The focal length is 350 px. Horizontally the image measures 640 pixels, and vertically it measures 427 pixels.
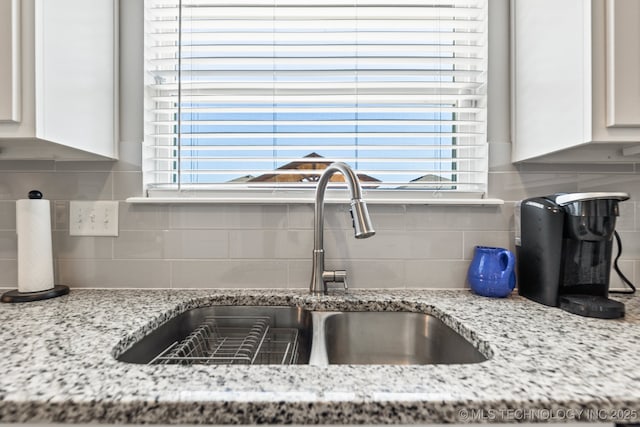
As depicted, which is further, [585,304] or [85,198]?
[85,198]

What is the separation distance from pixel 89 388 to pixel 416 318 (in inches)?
31.5

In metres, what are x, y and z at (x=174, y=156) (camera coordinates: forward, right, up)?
(1.26, -0.53, 0.21)

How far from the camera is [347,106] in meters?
1.23

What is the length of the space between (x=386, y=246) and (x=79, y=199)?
1.05 meters

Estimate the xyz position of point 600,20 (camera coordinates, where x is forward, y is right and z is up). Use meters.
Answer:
(0.80, 0.65, 0.45)

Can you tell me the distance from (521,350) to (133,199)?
1.15m

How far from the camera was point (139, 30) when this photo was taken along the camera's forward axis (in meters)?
1.19

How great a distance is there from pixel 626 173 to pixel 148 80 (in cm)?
166

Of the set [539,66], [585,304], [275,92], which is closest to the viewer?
[585,304]

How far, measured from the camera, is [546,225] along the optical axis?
0.95 meters

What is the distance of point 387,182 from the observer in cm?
123

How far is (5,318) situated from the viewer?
848 mm

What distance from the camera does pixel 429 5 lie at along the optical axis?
3.99ft

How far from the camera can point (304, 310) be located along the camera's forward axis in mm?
1040

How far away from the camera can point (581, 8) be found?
836 mm

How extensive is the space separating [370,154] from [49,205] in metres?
1.05

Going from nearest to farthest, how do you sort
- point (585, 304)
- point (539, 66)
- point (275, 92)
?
1. point (585, 304)
2. point (539, 66)
3. point (275, 92)

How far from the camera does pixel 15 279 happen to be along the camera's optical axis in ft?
3.84

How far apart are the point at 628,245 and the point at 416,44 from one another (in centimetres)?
99

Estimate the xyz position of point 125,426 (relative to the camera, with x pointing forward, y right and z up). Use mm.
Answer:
(498, -280, -306)

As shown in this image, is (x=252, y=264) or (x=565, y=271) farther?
(x=252, y=264)
